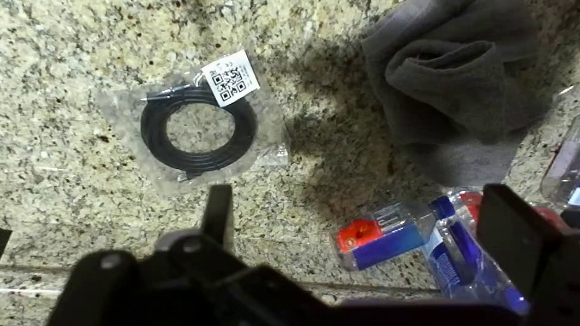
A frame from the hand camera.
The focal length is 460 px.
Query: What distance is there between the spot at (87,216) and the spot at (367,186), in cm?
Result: 39.1 centimeters
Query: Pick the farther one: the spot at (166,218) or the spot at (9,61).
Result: the spot at (166,218)
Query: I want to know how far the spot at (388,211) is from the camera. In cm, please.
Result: 66.5 centimeters
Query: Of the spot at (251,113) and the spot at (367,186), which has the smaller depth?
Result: the spot at (251,113)
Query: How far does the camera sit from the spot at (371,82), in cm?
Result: 50.6 centimeters
